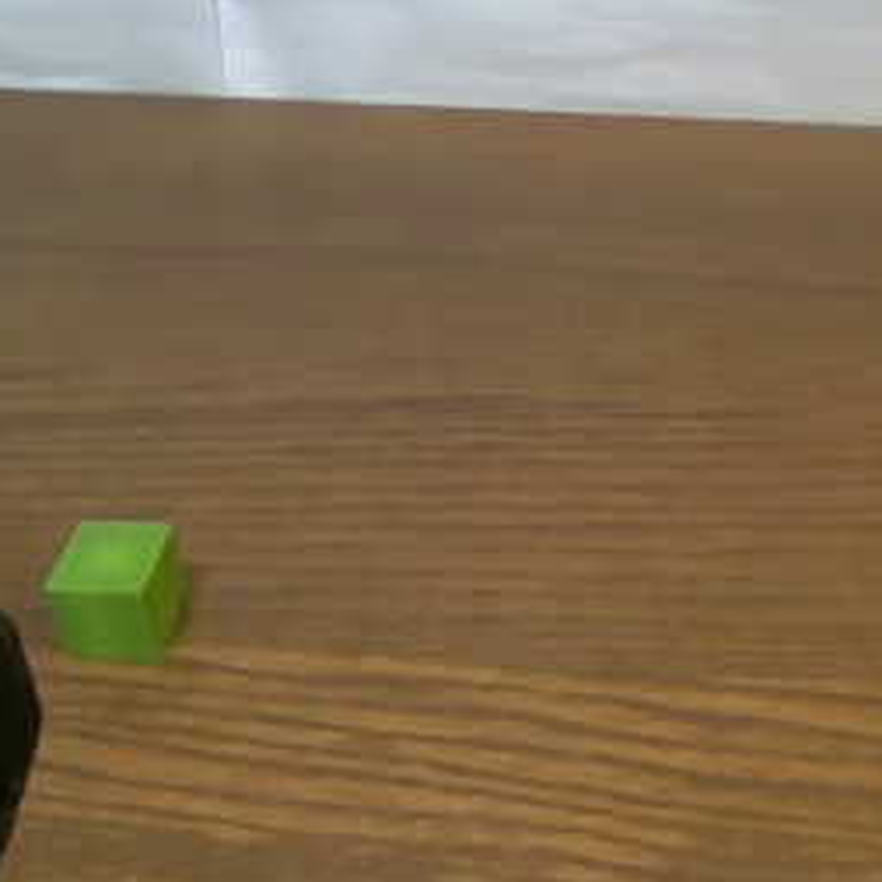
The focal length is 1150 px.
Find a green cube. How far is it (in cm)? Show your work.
Location: (120, 582)
Edge pixels: (47, 593), (187, 593)
Span in the image = 187 - 47 = 140 px
True span: about 3.6 cm
Depth = focal length * true span / span in the image = 1150 * 3.6 / 140 = 29.6 cm
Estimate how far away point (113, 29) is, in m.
0.636
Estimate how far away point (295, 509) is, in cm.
36.5
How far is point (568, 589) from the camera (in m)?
0.339
